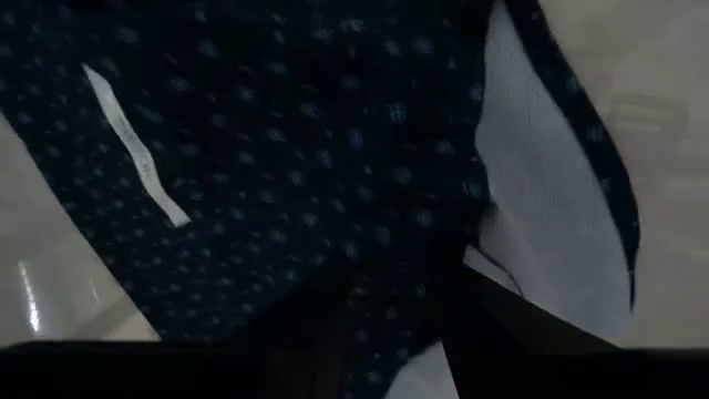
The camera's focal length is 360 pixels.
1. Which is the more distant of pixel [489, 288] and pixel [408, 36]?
Pixel [408, 36]
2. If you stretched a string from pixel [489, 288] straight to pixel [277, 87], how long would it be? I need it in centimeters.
10.3 cm
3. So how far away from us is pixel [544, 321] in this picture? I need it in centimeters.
6.3 cm
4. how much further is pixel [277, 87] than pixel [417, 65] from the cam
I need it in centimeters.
2.1 cm
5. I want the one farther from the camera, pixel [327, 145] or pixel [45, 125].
Pixel [45, 125]
